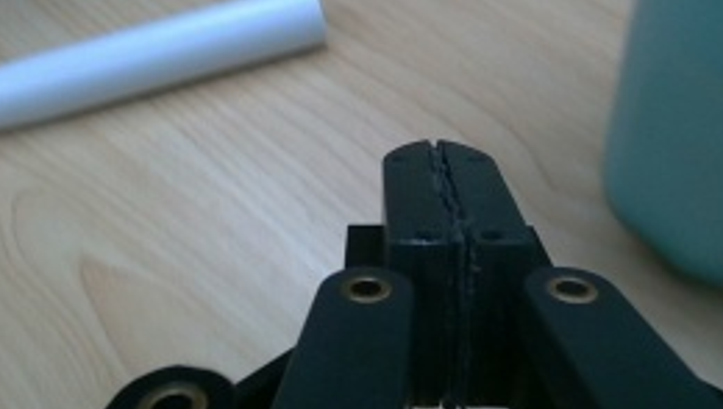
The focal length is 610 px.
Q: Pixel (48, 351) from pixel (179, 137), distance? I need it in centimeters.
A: ~8.3 centimeters
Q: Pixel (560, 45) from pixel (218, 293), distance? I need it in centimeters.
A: ~15.6 centimeters
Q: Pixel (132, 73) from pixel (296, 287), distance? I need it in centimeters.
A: ~10.4 centimeters
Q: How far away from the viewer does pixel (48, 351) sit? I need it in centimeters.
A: About 19.0 centimeters.
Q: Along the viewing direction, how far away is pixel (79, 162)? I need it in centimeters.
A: Estimated at 22.7 centimeters.
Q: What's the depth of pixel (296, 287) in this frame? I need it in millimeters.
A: Estimated at 191 millimeters.
